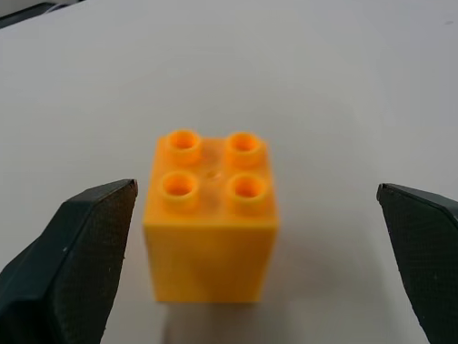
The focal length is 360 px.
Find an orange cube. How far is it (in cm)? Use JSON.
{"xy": [211, 216], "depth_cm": 8.6}
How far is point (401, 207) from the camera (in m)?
0.090
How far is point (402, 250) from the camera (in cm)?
8.8
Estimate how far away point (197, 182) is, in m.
0.089
